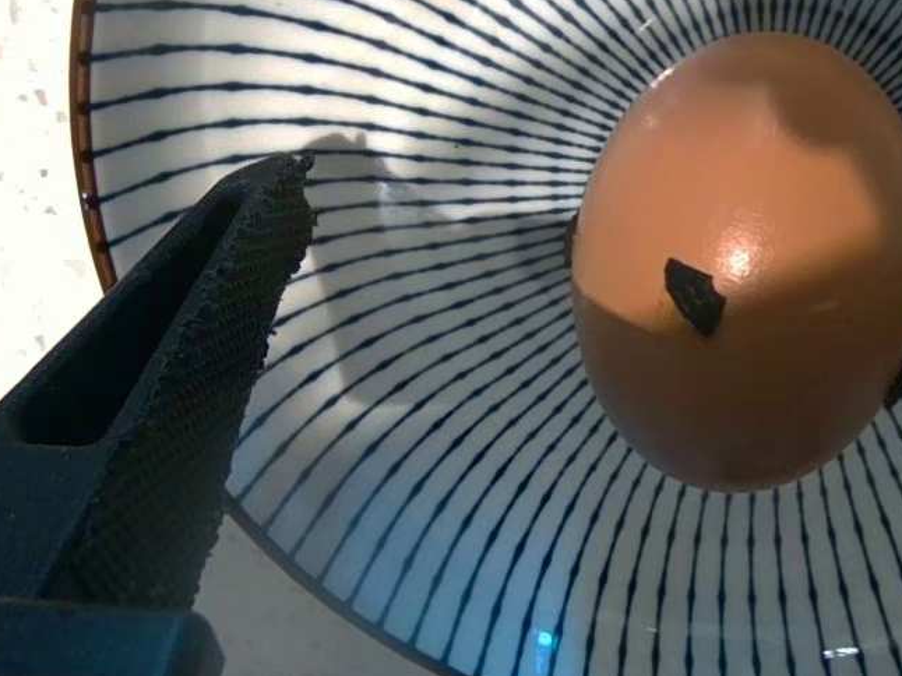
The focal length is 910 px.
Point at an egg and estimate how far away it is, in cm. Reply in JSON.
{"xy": [751, 254], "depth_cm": 9.4}
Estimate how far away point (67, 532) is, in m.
0.068
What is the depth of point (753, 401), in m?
0.101
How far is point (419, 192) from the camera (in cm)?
13.9
